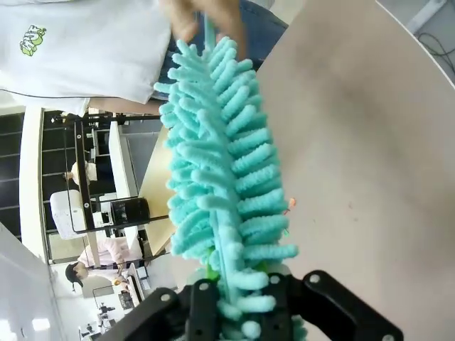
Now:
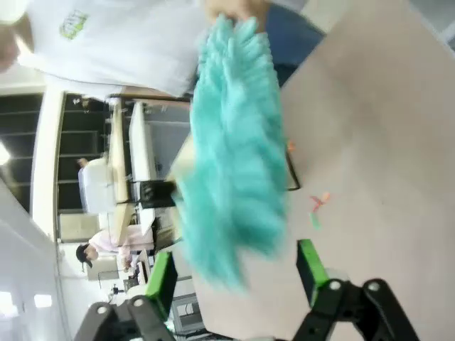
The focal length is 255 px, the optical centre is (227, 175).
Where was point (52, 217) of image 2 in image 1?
[41, 238]
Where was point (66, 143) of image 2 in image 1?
[48, 162]
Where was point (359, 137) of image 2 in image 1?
[320, 140]
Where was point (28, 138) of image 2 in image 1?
[11, 159]
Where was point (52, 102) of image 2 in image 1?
[32, 122]
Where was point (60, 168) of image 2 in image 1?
[44, 188]
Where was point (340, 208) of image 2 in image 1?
[308, 215]
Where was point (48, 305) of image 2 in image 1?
[46, 328]
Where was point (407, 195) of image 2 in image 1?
[375, 197]
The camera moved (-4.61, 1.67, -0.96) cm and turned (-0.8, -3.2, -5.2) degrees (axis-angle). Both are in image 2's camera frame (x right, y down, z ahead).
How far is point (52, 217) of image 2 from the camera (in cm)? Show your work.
Match in image 1: (41, 238)
Lens distortion: too large to triangulate
Estimated depth ≈ 478.8 cm
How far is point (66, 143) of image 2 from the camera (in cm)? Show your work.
Match in image 1: (48, 162)
Lens distortion: too large to triangulate
Estimated depth ≈ 543.2 cm
